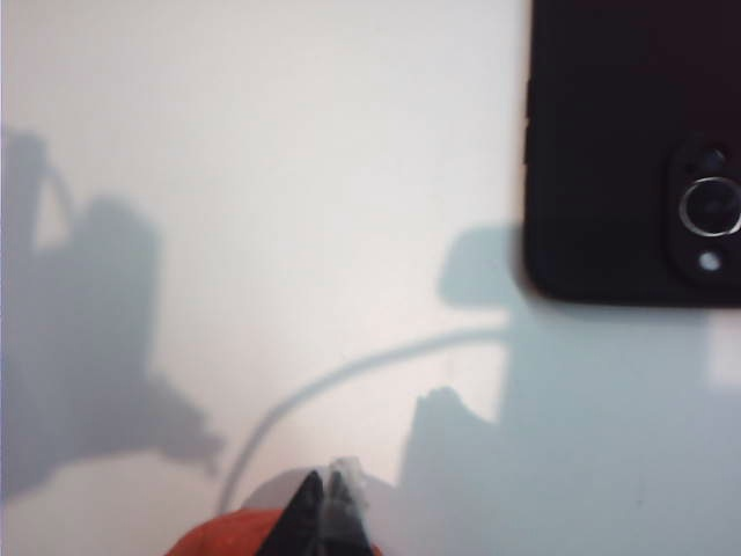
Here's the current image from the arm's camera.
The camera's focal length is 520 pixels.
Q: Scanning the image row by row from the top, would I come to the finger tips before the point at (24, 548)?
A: Yes.
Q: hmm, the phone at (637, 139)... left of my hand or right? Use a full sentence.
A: Horizontally, the phone at (637, 139) is offset from the gripper to the right.
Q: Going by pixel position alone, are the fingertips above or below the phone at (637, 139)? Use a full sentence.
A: The fingertips appear below the phone at (637, 139) in the image.
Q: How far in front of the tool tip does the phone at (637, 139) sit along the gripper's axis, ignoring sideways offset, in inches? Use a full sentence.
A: Counting only the direction the gripper points, the phone at (637, 139) is ahead of the jaw tips by 3 in.
